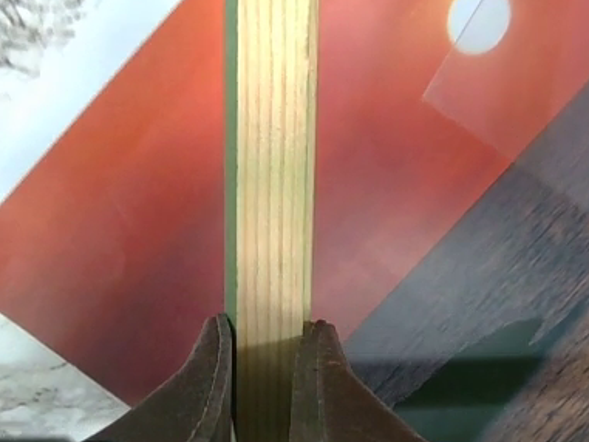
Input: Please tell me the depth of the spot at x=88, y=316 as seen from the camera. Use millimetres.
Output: 221
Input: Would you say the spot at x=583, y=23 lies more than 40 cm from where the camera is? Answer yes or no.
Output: no
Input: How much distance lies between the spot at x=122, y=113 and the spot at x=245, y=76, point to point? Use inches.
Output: 4.2
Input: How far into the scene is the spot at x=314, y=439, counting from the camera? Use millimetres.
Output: 77
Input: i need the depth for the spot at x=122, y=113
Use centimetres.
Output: 21.1
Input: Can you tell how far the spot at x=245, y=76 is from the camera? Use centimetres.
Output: 11.7
